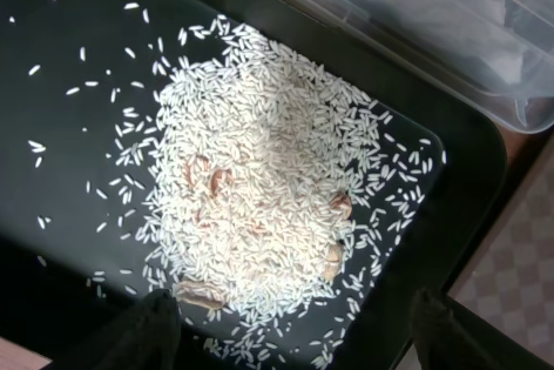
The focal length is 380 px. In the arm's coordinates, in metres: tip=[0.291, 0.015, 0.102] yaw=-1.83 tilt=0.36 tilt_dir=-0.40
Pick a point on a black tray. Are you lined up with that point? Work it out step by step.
Black tray: pixel (39, 308)
Going straight down, the gripper lands at: (278, 217)
Gap right in the image ~ -0.119 m
Gap up in the image ~ -0.044 m
Image right, in the arm's axes = (cos(yaw), sin(yaw)) = (cos(-1.83), sin(-1.83)) = (-0.256, -0.967)
Image up, in the arm's axes = (-sin(yaw), cos(yaw)) = (0.967, -0.256)
Move = gap right * image right + gap up * image up = -0.119 * (-0.256, -0.967) + (-0.044) * (0.967, -0.256) = (-0.012, 0.126) m
New position = tip + move = (0.291, 0.015) + (-0.012, 0.126) = (0.279, 0.141) m
Distance to move = sqrt((-0.012)**2 + 0.126**2) = 0.127 m
Lined up (within 0.02 m)? 0.127 >= 0.02, so no
